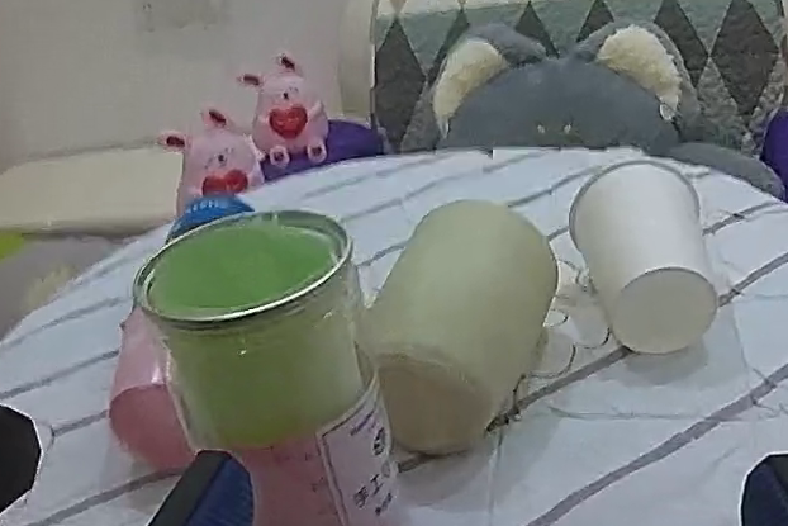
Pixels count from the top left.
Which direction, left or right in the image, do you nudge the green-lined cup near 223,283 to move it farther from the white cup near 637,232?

Left

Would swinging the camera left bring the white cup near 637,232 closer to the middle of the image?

No

